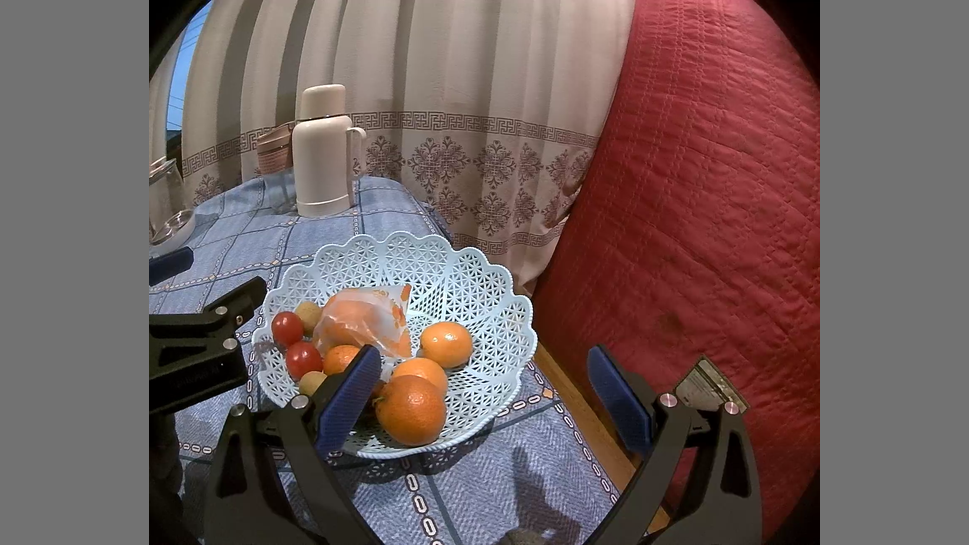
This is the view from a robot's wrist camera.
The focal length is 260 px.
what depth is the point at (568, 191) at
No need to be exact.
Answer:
I'd estimate 93 cm.
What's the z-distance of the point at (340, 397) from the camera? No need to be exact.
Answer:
The depth is 7 cm.
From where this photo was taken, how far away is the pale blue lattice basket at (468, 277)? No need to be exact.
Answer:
The depth is 25 cm.
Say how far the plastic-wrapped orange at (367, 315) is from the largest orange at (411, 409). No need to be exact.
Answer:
Best guess: 9 cm.
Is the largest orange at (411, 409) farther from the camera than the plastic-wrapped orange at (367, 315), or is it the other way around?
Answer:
That would be the plastic-wrapped orange.
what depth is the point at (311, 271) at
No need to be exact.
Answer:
Roughly 21 cm from the viewpoint.
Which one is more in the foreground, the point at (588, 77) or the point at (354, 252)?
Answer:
That would be the point at (354, 252).
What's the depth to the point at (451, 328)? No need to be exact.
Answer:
Somewhere near 20 cm.
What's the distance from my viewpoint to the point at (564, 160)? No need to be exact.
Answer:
Close to 83 cm.
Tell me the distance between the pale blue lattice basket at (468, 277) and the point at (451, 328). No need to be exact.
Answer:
Around 7 cm, point to point.
